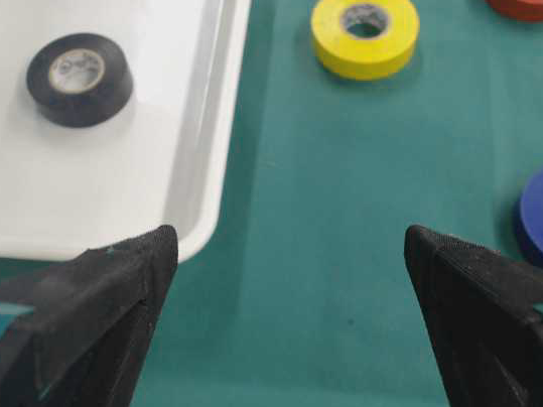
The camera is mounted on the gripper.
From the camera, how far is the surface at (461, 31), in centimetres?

46.6 cm

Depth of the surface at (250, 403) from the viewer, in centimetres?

34.6 cm

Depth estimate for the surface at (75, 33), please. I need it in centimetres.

44.7 cm

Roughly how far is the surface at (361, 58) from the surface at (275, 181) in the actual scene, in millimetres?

105 mm

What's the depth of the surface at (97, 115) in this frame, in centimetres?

42.7 cm

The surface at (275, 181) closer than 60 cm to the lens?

Yes

